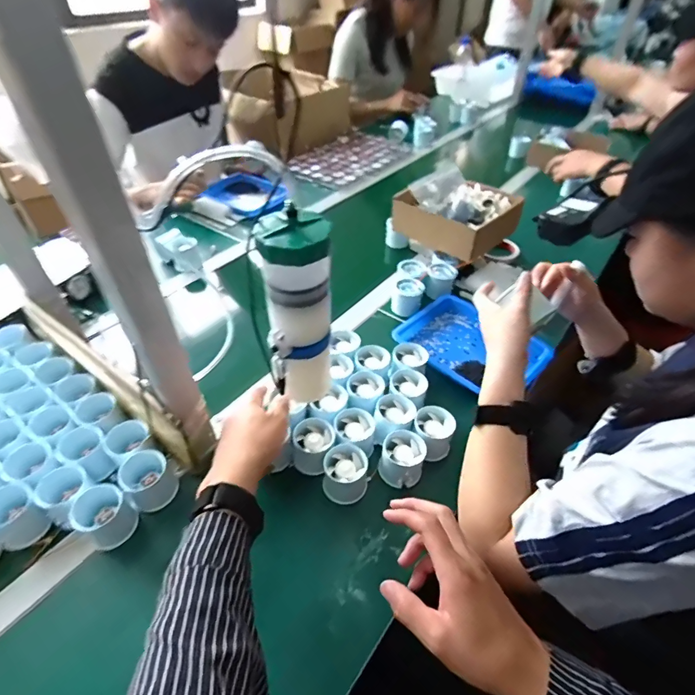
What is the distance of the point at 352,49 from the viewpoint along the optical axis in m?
1.699

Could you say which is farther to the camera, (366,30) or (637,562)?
(366,30)

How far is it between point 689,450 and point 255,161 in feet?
3.960

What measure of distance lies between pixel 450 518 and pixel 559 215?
1.181 feet

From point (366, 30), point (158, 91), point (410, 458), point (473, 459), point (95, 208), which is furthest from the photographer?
point (366, 30)

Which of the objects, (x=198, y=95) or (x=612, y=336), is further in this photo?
(x=198, y=95)

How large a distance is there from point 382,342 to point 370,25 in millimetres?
1513

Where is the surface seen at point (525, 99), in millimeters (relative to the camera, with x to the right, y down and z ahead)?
(941, -1312, 2196)

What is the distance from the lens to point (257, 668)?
27.3 centimetres

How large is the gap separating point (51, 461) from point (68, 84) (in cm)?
42.0

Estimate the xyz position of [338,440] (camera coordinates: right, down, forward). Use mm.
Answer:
(-11, 118, 526)

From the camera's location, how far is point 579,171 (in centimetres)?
107.3

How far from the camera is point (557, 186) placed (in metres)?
1.236

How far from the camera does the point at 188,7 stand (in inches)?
39.27

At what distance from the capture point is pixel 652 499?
0.337m

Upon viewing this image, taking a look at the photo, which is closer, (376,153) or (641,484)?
(641,484)

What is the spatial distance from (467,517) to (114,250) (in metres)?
0.413

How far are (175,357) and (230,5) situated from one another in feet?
3.431

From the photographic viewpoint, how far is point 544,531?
0.371 m

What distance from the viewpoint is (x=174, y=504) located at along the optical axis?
1.707 ft

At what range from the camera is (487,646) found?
0.320 meters

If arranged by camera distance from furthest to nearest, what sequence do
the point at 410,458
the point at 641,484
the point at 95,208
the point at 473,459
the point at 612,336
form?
the point at 612,336, the point at 410,458, the point at 473,459, the point at 641,484, the point at 95,208

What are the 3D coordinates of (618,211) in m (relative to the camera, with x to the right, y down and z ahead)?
(0.265, -0.133, 0.407)
